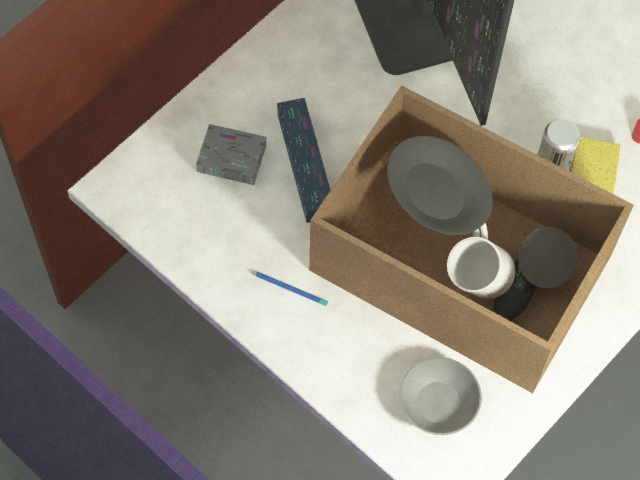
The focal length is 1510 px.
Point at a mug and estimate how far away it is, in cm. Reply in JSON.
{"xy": [481, 266], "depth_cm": 223.1}
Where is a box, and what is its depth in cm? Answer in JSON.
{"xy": [231, 154], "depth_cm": 233.7}
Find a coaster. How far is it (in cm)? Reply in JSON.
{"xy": [547, 257], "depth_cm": 222.4}
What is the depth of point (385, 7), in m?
2.480
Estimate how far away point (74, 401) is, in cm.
188.9
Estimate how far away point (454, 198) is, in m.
2.192
